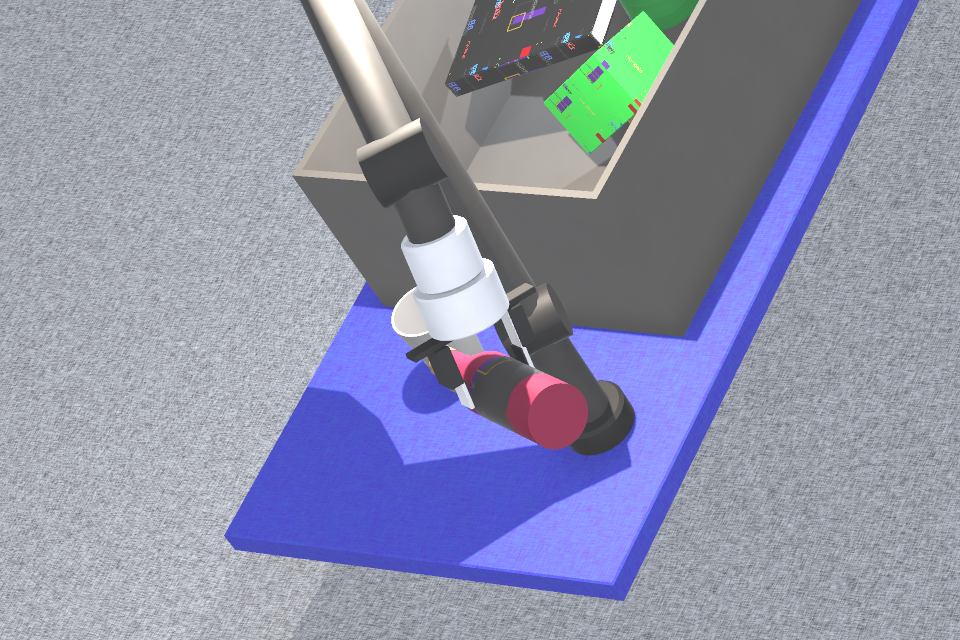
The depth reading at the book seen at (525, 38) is four hundred twelve centimetres.
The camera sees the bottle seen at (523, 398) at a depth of three hundred thirty-eight centimetres.
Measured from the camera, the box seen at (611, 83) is four hundred one centimetres away.
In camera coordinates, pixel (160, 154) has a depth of six hundred seventeen centimetres.
